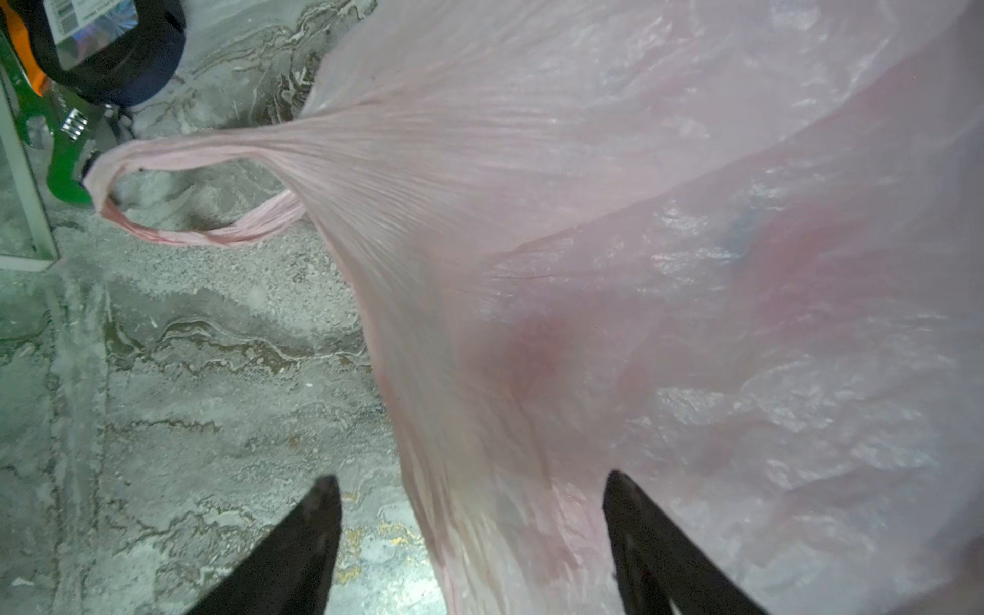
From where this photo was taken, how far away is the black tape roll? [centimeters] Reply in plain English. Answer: The black tape roll has a depth from the camera of 19.0 centimetres.
